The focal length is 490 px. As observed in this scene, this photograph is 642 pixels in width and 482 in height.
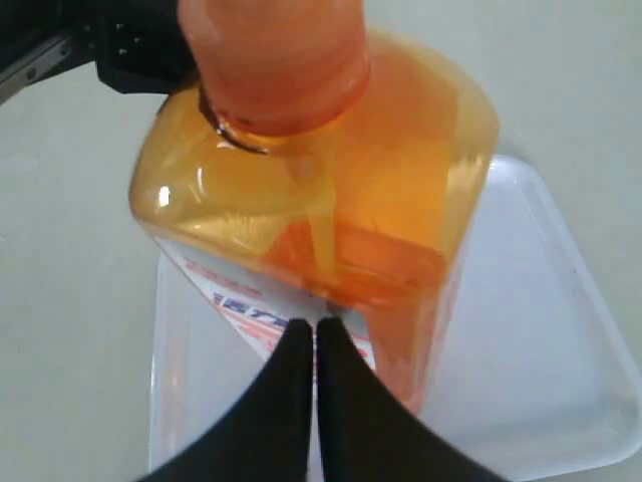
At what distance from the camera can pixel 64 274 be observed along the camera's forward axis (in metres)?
0.32

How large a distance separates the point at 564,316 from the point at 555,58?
21.0 cm

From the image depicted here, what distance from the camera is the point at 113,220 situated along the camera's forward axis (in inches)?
13.27

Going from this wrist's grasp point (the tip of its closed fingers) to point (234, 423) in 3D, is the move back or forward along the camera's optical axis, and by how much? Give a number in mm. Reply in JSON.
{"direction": "back", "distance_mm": 47}

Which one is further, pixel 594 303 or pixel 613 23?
pixel 613 23

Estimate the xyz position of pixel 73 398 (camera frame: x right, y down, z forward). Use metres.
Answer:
(-0.133, 0.095, 0.269)

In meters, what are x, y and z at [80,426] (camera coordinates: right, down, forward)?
(-0.125, 0.107, 0.260)

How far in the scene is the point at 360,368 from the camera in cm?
9.1

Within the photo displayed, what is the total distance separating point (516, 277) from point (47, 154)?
0.34 meters

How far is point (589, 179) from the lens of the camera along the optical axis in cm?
30.7

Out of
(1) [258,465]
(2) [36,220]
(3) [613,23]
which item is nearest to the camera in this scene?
(1) [258,465]

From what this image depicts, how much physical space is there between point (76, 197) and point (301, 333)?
30.3 centimetres

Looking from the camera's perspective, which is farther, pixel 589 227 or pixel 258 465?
pixel 589 227

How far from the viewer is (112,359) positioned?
10.98 inches

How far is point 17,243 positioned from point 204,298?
0.14m

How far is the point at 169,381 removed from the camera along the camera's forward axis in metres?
0.27

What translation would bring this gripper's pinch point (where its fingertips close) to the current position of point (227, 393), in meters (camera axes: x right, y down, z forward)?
(-0.048, 0.058, 0.139)

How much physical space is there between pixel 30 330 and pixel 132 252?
7.2cm

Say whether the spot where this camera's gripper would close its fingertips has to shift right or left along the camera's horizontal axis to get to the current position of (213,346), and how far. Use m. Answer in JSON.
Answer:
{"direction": "left", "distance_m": 0.059}

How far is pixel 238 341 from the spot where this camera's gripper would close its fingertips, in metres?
0.17

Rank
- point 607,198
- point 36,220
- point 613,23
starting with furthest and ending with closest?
point 613,23, point 36,220, point 607,198

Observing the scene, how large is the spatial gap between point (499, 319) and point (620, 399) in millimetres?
63

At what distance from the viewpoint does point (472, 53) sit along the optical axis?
386mm

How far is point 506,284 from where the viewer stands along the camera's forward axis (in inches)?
10.74

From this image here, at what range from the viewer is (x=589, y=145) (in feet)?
1.06

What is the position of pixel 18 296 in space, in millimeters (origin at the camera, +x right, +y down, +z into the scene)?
(-187, 47, 309)

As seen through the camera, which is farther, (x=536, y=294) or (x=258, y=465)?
(x=536, y=294)
